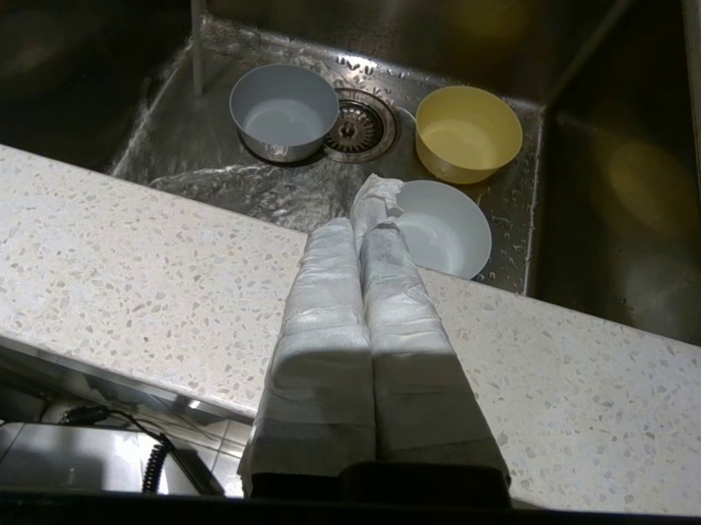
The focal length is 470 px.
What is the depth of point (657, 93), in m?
0.363
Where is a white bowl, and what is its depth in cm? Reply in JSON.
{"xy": [441, 223], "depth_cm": 49.6}
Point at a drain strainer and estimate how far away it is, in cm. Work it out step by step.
Position in the image: (360, 139)
Edge pixels: (336, 122), (395, 136)
Size in pixels = √((395 - 336)² + (136 - 122)²) = 61 px
Real size ≈ 7.3 cm
Distance from the camera = focal length × real size / size in pixels = 470 × 7.3 / 61 = 56.2 cm
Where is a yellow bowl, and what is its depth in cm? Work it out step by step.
Position in the image: (467, 121)
Edge pixels: (416, 134), (521, 134)
Size in pixels = 521 - 416 = 105 px
Real size ≈ 11.4 cm
Distance from the camera = focal length × real size / size in pixels = 470 × 11.4 / 105 = 51.0 cm
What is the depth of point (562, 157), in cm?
49.9
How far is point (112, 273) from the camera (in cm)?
23.2
